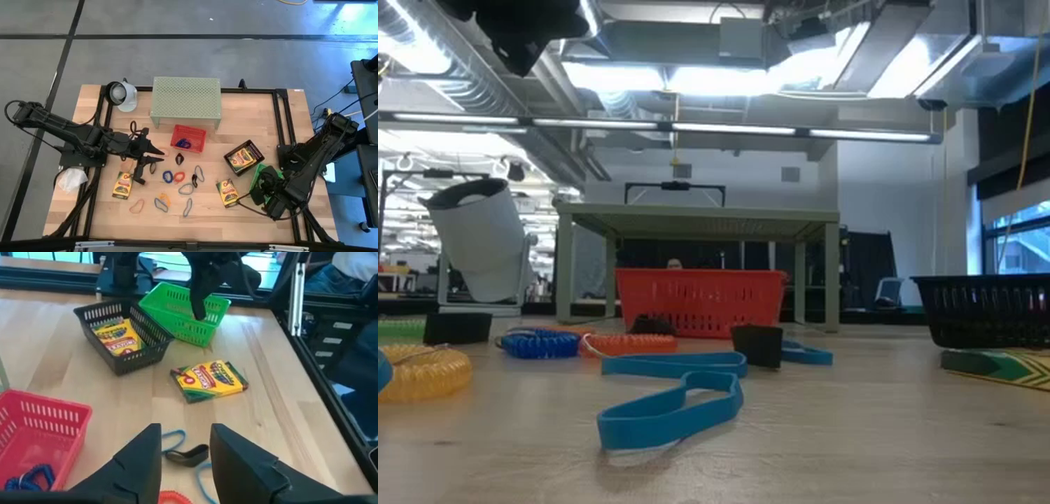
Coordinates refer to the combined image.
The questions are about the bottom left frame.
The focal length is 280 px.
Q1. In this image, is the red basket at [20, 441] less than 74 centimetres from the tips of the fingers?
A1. yes

